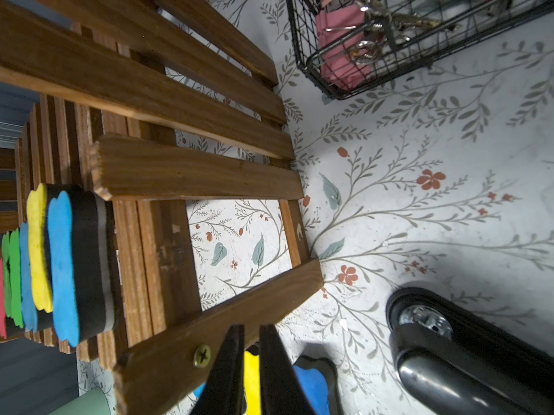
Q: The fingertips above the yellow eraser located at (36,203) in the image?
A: No.
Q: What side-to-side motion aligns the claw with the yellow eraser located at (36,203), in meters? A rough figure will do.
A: Left: 0.13 m.
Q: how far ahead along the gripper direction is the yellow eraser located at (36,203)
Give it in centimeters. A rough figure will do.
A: 6 cm.
